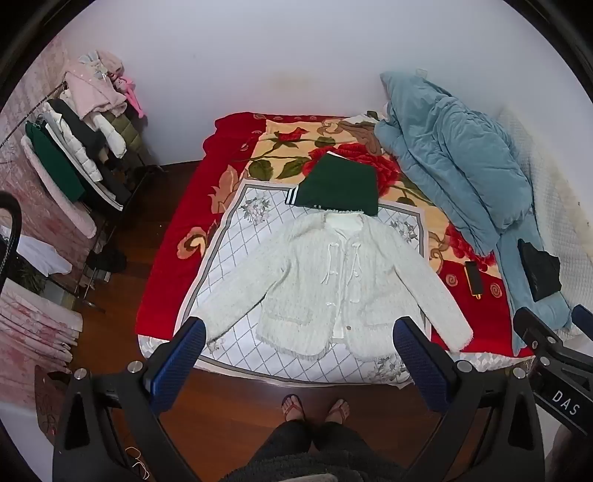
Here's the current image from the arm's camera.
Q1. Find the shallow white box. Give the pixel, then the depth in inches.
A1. I don't see the shallow white box anywhere in the frame.

